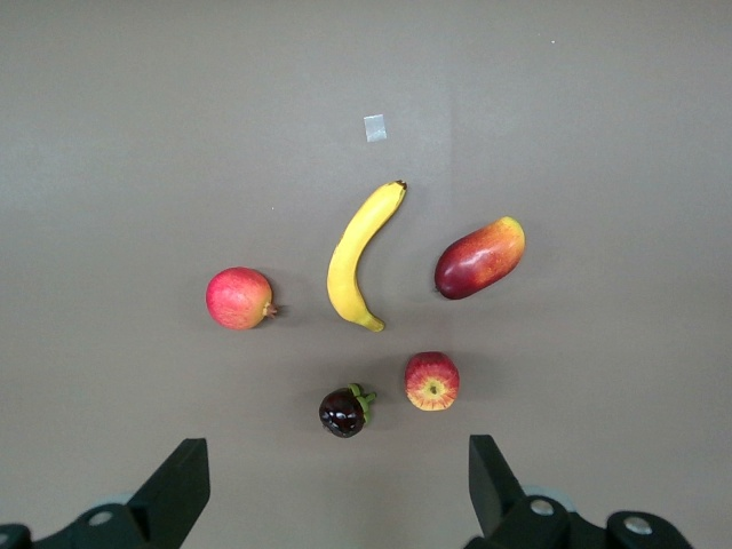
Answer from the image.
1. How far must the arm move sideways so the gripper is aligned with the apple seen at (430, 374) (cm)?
right by 8.2 centimetres
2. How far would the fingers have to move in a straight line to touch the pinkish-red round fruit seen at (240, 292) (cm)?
about 38.6 centimetres
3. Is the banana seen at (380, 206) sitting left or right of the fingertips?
right
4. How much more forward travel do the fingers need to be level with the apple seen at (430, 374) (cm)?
about 35.6 centimetres
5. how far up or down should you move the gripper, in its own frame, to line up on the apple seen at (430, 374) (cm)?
down by 8.2 centimetres
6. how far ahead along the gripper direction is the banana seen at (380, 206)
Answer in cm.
about 36.8 centimetres
